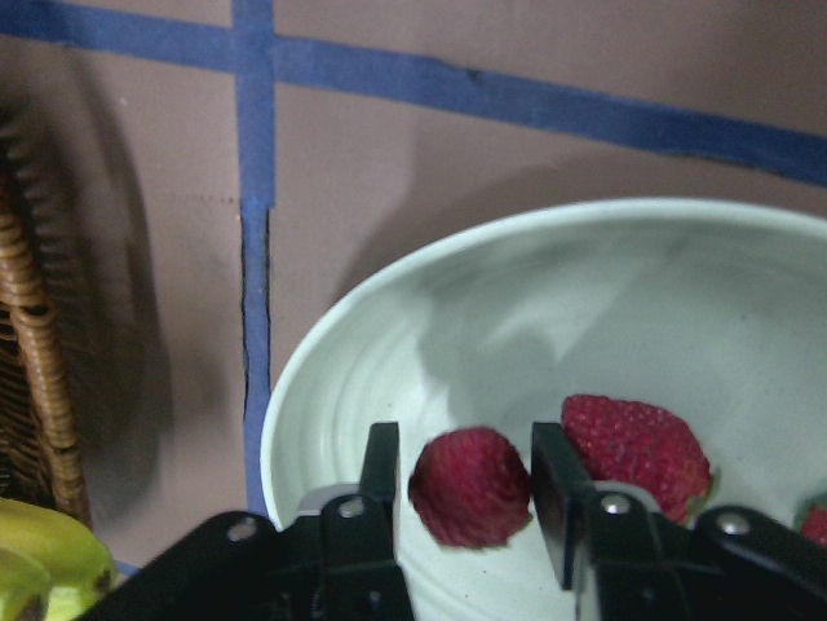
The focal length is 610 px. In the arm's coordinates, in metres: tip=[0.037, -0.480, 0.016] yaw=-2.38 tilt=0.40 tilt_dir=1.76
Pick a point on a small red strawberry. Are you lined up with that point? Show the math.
Small red strawberry: pixel (469, 485)
Going straight down, the gripper lands at: (467, 455)
Error right in the image ~ 0.003 m
Error up in the image ~ 0.009 m (measured in the arm's xy plane; from this camera angle, the point appears below the landing spot)
Image right, in the arm's axes = (cos(yaw), sin(yaw)) = (cos(-2.38), sin(-2.38)) = (-0.724, -0.690)
Image up, in the arm's axes = (-sin(yaw), cos(yaw)) = (0.690, -0.724)
Move = error right * image right + error up * image up = 0.003 * (-0.724, -0.690) + 0.009 * (0.690, -0.724) = (0.004, -0.009) m
Target = tip + move = (0.037, -0.480) + (0.004, -0.009) = (0.041, -0.489) m
Distance to move = sqrt(0.004**2 + (-0.009)**2) = 0.010 m
Lined up (within 0.02 m)? 0.010 < 0.02, so yes
